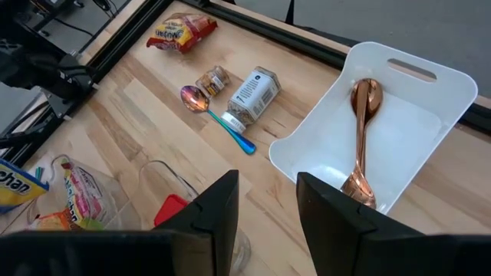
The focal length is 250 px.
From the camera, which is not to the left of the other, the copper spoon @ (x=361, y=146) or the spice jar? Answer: the copper spoon
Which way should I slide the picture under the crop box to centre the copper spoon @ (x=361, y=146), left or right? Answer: left
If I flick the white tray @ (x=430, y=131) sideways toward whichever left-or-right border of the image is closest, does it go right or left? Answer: right
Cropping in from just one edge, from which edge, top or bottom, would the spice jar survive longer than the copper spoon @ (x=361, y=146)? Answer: bottom
